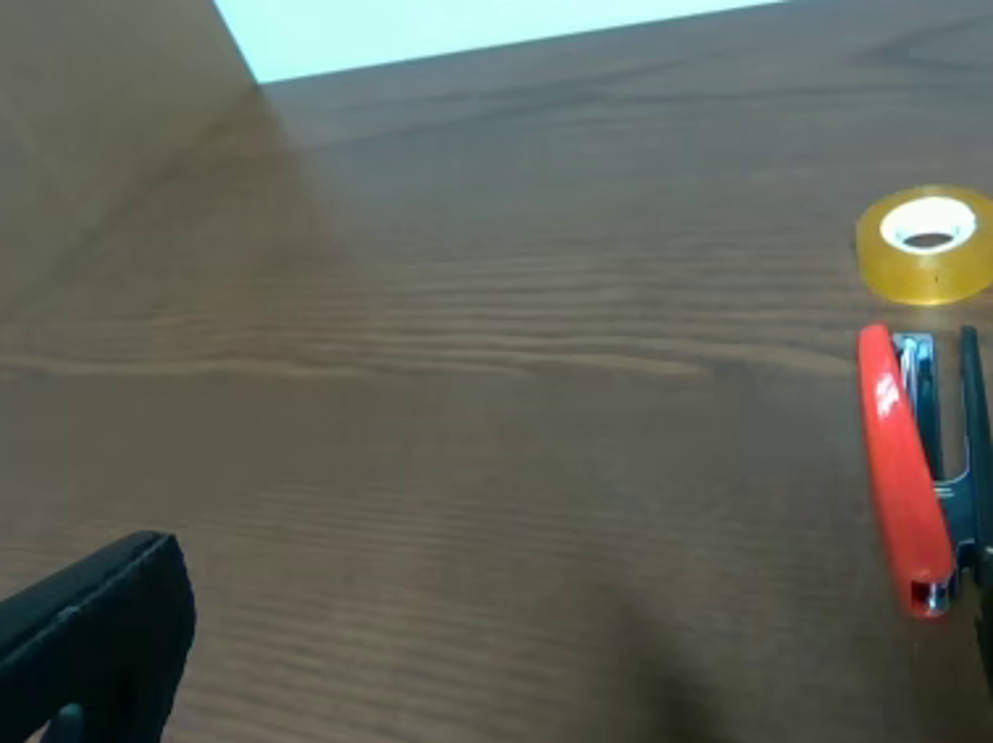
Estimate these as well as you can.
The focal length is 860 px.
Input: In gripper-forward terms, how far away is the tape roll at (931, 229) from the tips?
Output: 24.7 centimetres
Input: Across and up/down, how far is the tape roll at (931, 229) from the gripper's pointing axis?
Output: 14.2 centimetres right, then 6.1 centimetres down
